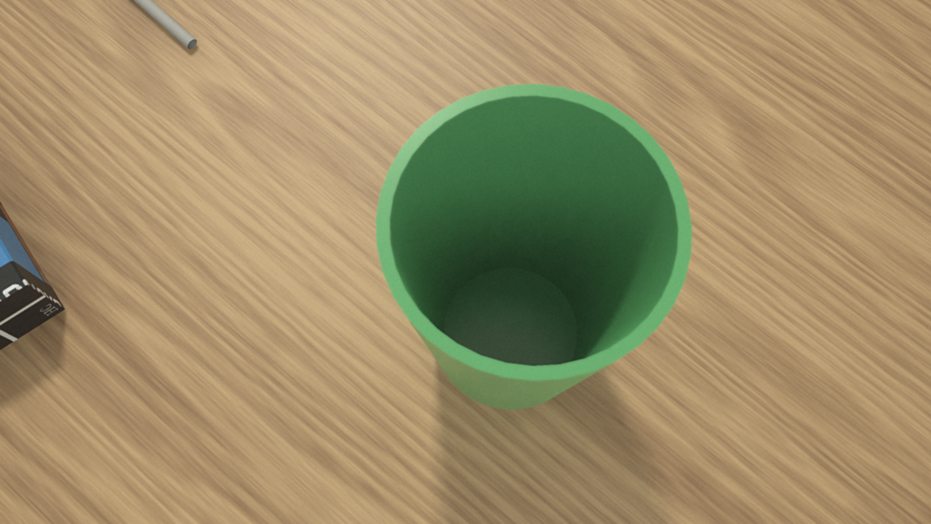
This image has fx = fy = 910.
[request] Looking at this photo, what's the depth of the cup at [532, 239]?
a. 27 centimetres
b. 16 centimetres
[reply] a.
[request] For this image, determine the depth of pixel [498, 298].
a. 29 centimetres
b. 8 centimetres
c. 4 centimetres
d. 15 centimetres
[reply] a.
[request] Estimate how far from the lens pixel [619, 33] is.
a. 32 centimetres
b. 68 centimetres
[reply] a.
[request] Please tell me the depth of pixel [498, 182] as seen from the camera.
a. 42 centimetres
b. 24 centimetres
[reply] b.
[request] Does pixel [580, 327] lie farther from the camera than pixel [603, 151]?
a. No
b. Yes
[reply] b.
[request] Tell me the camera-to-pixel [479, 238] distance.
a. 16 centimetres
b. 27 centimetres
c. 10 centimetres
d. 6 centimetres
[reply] b.
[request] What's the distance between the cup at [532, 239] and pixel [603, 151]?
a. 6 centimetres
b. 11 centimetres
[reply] a.
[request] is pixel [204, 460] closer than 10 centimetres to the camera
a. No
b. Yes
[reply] a.
